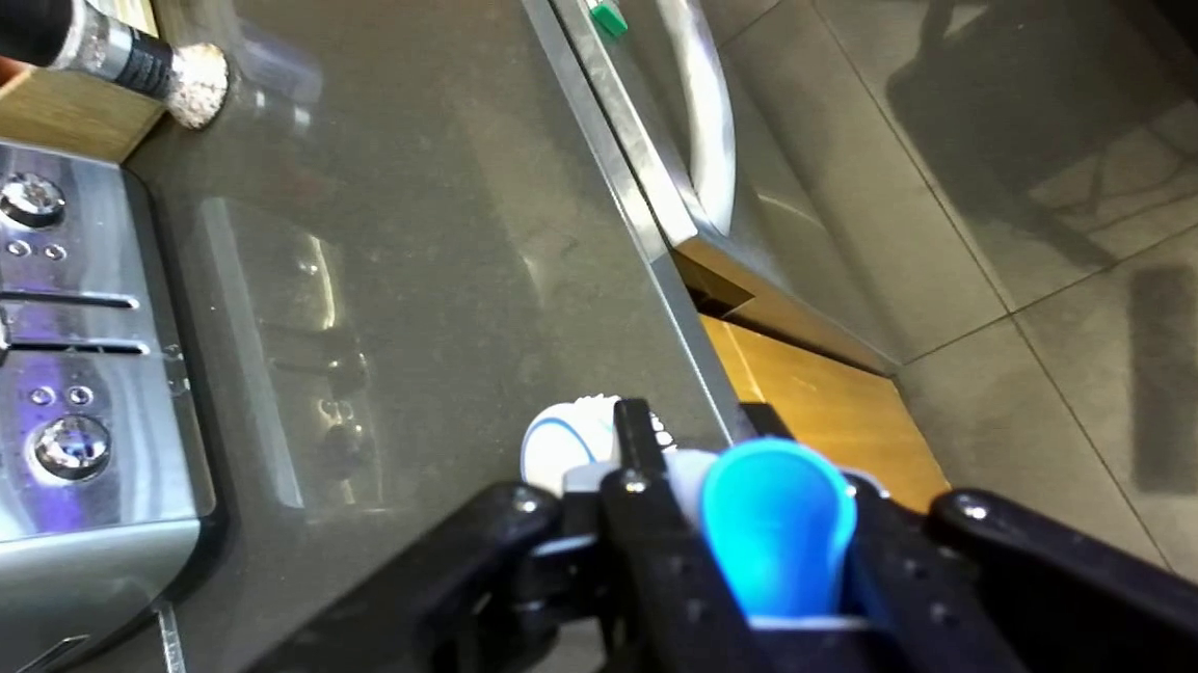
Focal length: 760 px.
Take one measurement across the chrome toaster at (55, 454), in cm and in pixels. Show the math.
Physical size ≈ 33.6 cm
Opposite edges: (55, 153), (55, 667)
Size in the image = 667 - 153 = 514 px
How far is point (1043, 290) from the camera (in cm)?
101.3
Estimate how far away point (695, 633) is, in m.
0.085
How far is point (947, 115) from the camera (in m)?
1.087
